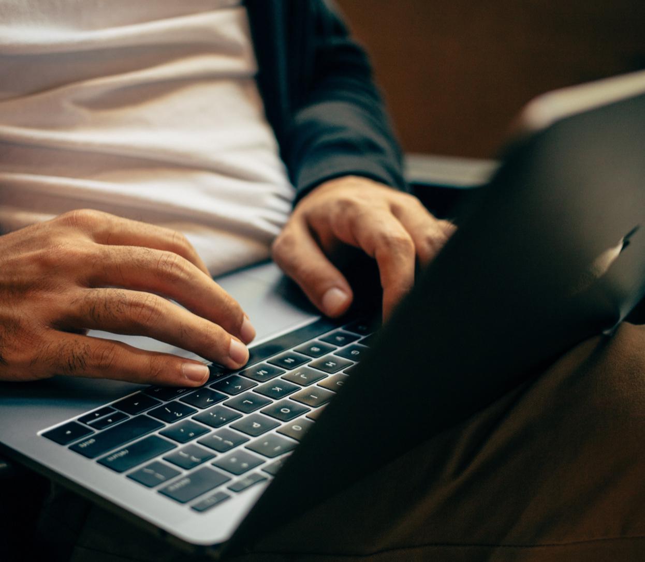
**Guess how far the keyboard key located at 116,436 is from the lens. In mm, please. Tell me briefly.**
Approximately 398 mm.

